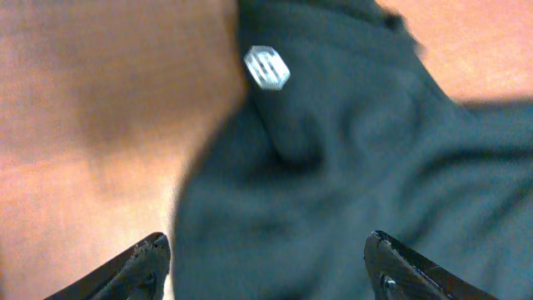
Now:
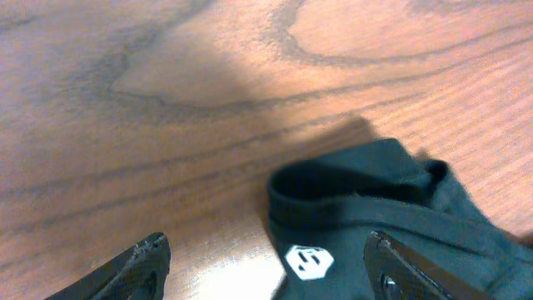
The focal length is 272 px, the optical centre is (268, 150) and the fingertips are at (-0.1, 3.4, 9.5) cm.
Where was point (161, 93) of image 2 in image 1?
out of view
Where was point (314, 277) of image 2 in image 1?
[272, 89]
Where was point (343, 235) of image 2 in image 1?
[300, 45]
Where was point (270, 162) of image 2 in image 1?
out of view
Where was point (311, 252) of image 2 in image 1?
[267, 58]
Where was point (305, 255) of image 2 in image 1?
[263, 62]
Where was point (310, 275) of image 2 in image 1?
[268, 86]
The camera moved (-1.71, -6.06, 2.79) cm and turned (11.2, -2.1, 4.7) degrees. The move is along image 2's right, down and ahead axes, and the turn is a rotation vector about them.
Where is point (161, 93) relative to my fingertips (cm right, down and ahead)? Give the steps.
In image 1: out of view, so can't triangulate
Depth ~ 12.4 cm
Right of the camera = (x - centre x) * depth / focal length = (161 - 268) * 12.4 / 272 = -4.9 cm
Down from the camera = (y - centre y) * depth / focal length = (93 - 150) * 12.4 / 272 = -2.6 cm
From the fingertips = (right, down, depth) - fingertips = (-4.9, -2.6, 12.4) - (-0.1, 3.4, 9.5) = (-4.8, -6.0, 2.9) cm
Between the fingers? no
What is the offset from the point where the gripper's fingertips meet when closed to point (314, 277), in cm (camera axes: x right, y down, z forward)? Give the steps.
In image 1: (272, 89)
Lens distortion: small
With the camera's turn undone = (272, 89) rotated by (-11.2, 2.1, -4.7) degrees = (279, 143)
Shift in y = 143 - 277 = -134 px
Pixels from centre = 143 - 150 = -7 px
Depth = (focal length * move down - pixels from centre * move ahead) / shift = (272 * (-6.06) - (-7) * 2.79) / (-134) = (-1648.32 - (-19.53)) / (-134) = -1628.79 / (-134) = 12.2 cm
Right of the camera = (x - centre x) * depth / focal length = (314 - 268) * 12.2 / 272 = 2.1 cm
Down from the camera = (y - centre y) * depth / focal length = (277 - 150) * 12.2 / 272 = 5.7 cm
From the fingertips = (right, down, depth) - fingertips = (2.1, 5.7, 12.2) - (-0.1, 3.4, 9.5) = (2.2, 2.3, 2.7) cm
Between the fingers? no
